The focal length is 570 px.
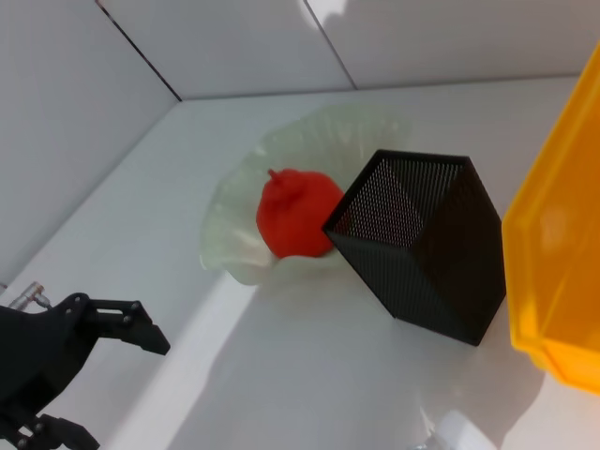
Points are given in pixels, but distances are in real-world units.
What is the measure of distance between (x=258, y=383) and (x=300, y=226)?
13.3 cm

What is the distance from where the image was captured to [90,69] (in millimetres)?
862

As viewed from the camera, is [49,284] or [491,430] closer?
[491,430]

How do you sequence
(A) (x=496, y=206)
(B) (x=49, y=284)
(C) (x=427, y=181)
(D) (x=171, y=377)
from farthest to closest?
(B) (x=49, y=284)
(D) (x=171, y=377)
(A) (x=496, y=206)
(C) (x=427, y=181)

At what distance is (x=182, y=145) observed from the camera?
2.726 feet

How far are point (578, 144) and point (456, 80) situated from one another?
305 millimetres

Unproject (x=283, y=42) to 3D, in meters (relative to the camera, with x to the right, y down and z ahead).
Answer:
(-0.028, -0.222, 0.688)

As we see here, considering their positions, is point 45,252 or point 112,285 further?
point 45,252

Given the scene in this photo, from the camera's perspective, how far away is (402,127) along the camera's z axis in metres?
0.503

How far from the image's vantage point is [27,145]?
2.683 feet

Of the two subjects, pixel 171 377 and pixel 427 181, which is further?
pixel 171 377

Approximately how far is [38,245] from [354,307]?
0.595 m

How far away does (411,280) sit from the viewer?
339 mm

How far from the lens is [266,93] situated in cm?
80.1

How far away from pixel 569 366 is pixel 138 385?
379 millimetres

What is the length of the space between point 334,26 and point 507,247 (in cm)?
41.6

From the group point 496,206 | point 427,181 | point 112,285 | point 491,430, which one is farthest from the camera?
point 112,285

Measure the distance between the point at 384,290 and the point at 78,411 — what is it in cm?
34.4

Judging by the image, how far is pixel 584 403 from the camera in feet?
1.033

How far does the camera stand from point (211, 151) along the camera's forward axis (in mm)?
769

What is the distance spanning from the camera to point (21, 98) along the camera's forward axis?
0.801 metres

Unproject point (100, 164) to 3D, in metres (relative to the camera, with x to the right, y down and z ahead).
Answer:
(-0.323, -0.097, 0.897)

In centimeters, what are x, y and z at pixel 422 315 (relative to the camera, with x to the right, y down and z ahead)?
(7.7, 6.0, 38.0)
